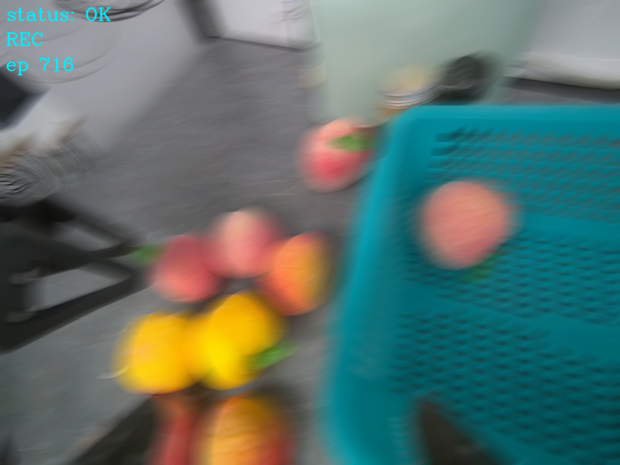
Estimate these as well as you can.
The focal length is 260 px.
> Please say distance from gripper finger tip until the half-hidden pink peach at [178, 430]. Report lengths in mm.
The half-hidden pink peach at [178, 430] is located 190 mm from the end effector's fingertips.
